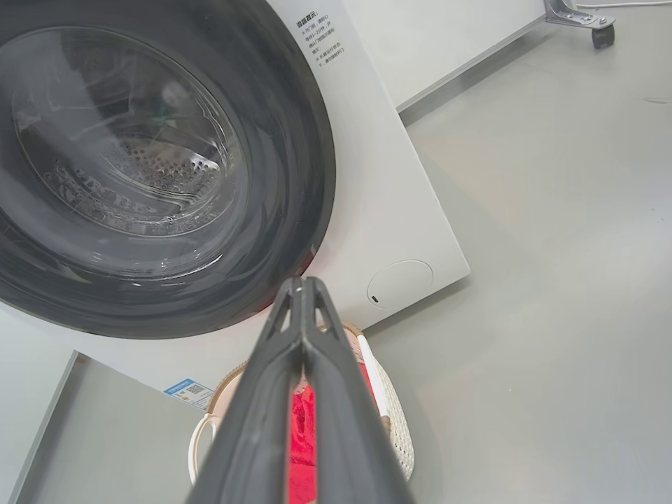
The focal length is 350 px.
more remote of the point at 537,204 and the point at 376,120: The point at 537,204
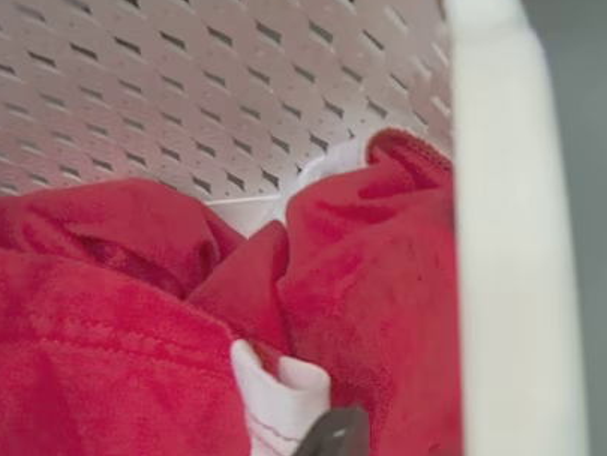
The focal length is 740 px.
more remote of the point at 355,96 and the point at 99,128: The point at 99,128
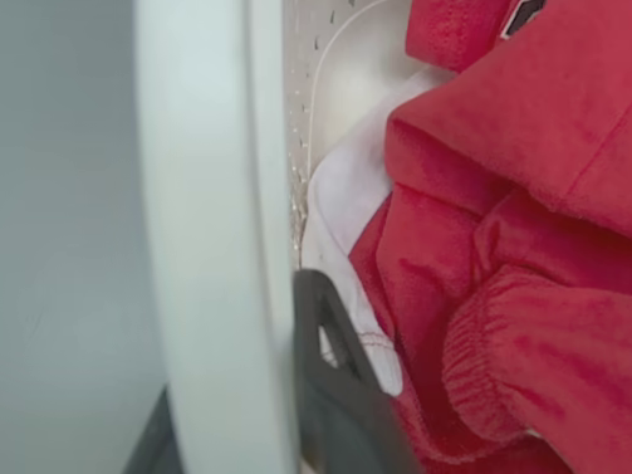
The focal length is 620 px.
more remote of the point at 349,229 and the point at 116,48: The point at 116,48
